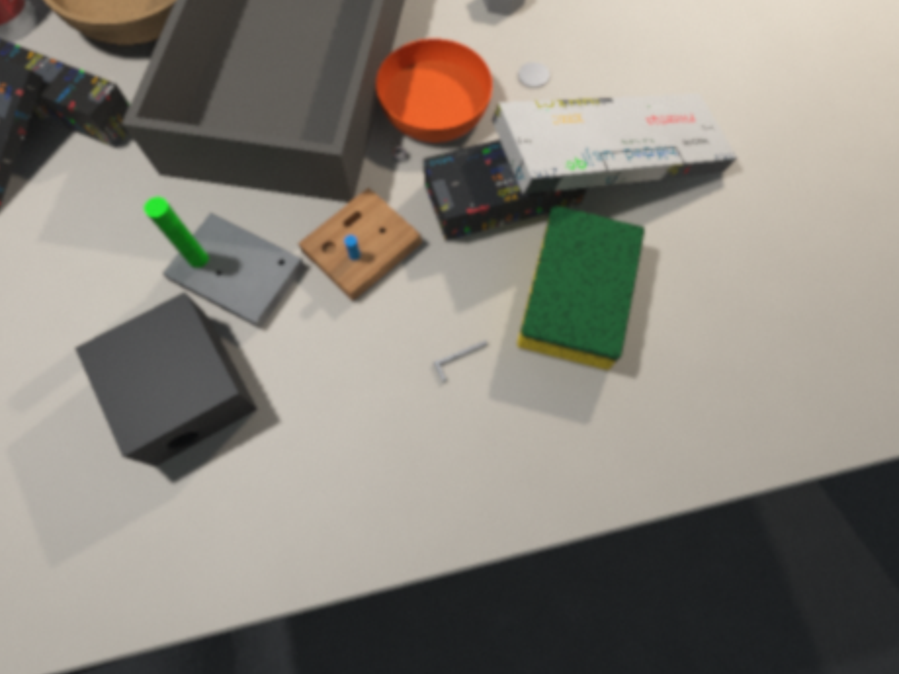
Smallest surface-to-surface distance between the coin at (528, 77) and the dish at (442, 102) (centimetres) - 3.1 cm
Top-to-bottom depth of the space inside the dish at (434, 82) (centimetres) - 1.6 cm
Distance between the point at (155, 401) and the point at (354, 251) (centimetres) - 15.0 cm
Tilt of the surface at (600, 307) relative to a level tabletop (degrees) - 0 degrees
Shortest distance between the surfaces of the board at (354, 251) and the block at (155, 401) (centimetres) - 7.6 cm
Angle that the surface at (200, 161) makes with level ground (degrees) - 90 degrees
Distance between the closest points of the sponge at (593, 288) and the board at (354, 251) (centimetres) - 8.1 cm
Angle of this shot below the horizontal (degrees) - 68 degrees
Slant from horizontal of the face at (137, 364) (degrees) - 0 degrees
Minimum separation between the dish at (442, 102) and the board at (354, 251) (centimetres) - 5.4 cm
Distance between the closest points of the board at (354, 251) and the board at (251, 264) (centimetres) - 0.5 cm
